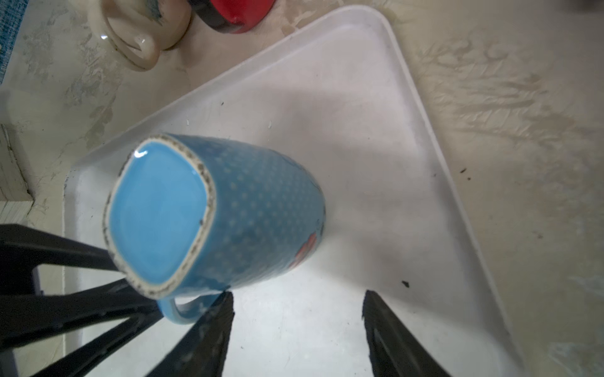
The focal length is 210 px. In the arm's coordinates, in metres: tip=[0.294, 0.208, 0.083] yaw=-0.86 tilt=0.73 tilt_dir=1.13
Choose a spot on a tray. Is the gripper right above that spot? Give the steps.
Tray: at (321, 100)
Going straight down, the gripper lands at: (326, 276)
Error right in the picture ≈ 0.002 m
Error up in the picture ≈ 0.128 m
Picture right, in the arm's axes = (cos(yaw), sin(yaw)) = (cos(-0.86), sin(-0.86)) = (0.652, -0.758)
Picture up, in the arm's axes = (-sin(yaw), cos(yaw)) = (0.758, 0.652)
Move = error right × picture right + error up × picture up = 0.002 × (0.652, -0.758) + 0.128 × (0.758, 0.652) = (0.098, 0.082) m
New position = tip + move = (0.294, 0.208) + (0.098, 0.082) = (0.392, 0.290) m
Length of the move = √(0.098² + 0.082²) = 0.128 m
Lined up (within 0.02 m)? 0.128 ≥ 0.02, so no
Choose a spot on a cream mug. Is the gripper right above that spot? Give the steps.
Cream mug: at (145, 25)
Going straight down, the gripper lands at: (326, 276)
Error right in the picture ≈ -0.153 m
Error up in the picture ≈ 0.206 m
Picture right, in the arm's axes = (cos(yaw), sin(yaw)) = (cos(-0.86), sin(-0.86)) = (0.652, -0.758)
Picture up, in the arm's axes = (-sin(yaw), cos(yaw)) = (0.758, 0.652)
Move = error right × picture right + error up × picture up = -0.153 × (0.652, -0.758) + 0.206 × (0.758, 0.652) = (0.056, 0.250) m
New position = tip + move = (0.294, 0.208) + (0.056, 0.250) = (0.350, 0.458) m
Length of the move = √(0.056² + 0.250²) = 0.256 m
Lined up (within 0.02 m)? 0.256 ≥ 0.02, so no
